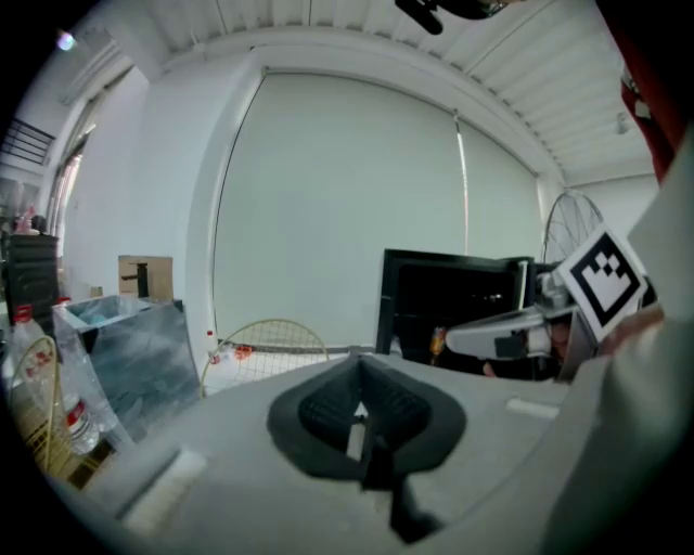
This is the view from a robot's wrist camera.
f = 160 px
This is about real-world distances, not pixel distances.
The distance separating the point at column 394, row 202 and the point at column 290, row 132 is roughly 78.4 centimetres.
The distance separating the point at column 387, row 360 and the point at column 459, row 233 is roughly 121.0 centimetres.
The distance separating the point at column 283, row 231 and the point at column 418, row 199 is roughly 83.1 centimetres.
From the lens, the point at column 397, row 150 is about 88.7 centimetres away.
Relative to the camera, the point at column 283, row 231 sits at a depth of 83.3 centimetres.
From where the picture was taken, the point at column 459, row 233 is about 100.1 centimetres away.
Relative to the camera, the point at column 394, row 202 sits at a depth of 91.1 centimetres.
